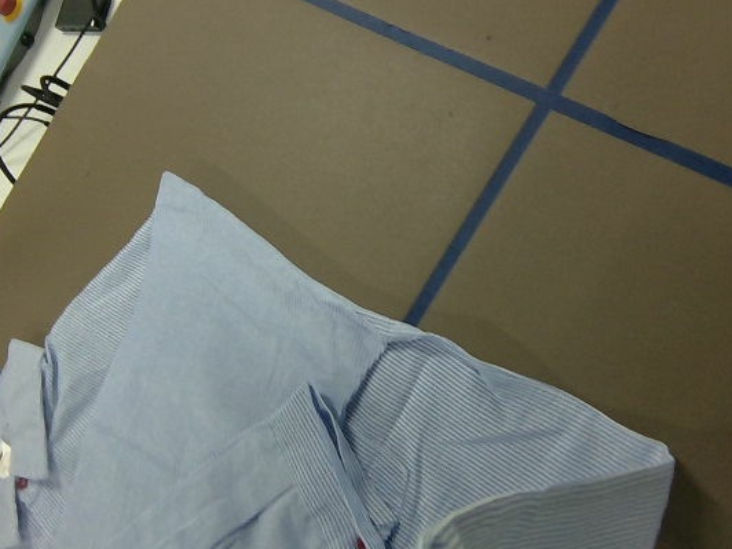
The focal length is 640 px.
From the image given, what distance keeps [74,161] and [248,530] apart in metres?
0.350

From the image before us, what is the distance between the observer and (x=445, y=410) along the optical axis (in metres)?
0.372

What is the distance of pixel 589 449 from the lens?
33.6 cm

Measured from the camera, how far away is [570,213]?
0.366 m

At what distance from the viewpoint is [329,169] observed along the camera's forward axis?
17.42 inches

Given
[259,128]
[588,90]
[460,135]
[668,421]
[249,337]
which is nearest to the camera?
[668,421]

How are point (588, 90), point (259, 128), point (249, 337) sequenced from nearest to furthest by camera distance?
point (588, 90)
point (249, 337)
point (259, 128)

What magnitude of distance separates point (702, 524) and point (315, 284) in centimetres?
25.5

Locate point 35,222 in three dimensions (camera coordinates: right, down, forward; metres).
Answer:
(-0.292, -0.046, 0.560)

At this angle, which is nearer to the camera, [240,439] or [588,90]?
[588,90]

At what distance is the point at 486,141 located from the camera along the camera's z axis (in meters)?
0.397

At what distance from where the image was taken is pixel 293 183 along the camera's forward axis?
45.3 centimetres

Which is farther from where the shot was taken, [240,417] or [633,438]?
[240,417]

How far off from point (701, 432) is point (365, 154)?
25.8 cm

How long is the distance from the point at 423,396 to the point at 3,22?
72.1 centimetres

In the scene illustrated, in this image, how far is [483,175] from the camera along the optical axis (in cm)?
39.3

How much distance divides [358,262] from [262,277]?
72 millimetres

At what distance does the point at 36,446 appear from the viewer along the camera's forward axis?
0.491 meters

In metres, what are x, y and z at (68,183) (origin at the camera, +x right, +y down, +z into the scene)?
(-0.260, -0.079, 0.553)

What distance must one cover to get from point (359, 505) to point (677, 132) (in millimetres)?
277

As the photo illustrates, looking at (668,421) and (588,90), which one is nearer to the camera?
(668,421)

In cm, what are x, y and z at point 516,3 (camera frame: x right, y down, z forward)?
(9.7, -17.5, 40.7)

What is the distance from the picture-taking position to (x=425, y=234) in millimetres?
402
